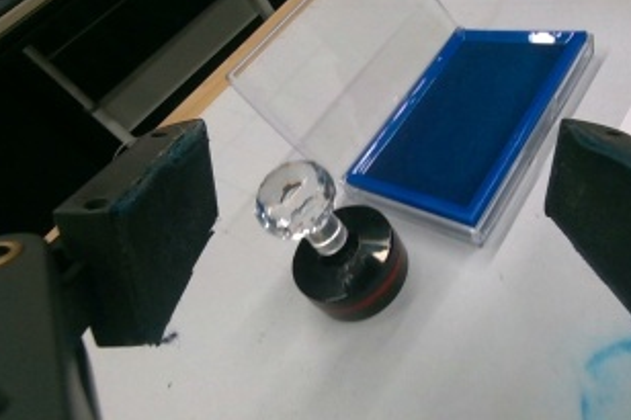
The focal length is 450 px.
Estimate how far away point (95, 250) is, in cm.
6.8
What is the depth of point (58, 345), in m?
0.05
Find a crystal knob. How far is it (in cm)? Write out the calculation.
Location: (296, 216)
Edges: (260, 185), (334, 215)
Size in pixels = sqrt((334 - 260)^2 + (215 - 185)^2) = 80 px
Actual size ≈ 3.2 cm
Depth = focal length * actual size / size in pixels = 450 * 3.2 / 80 = 18.0 cm
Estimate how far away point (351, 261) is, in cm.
19.8
